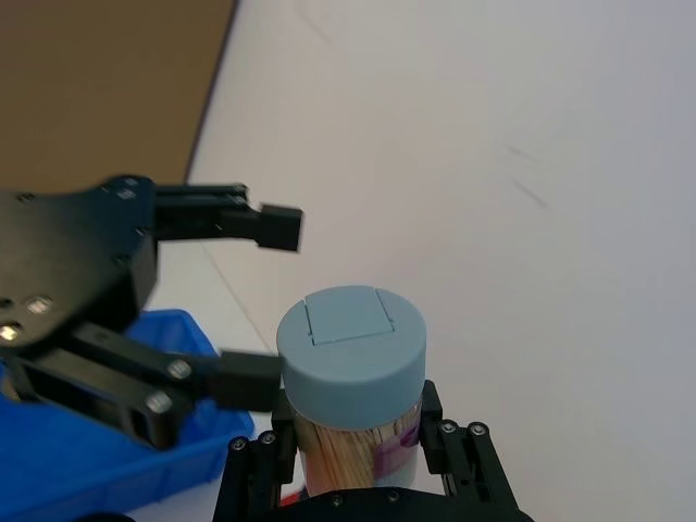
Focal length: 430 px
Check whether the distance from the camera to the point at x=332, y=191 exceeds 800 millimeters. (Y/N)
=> N
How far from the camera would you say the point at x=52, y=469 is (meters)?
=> About 0.348 meters
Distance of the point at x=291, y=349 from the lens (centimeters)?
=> About 12.4 centimeters
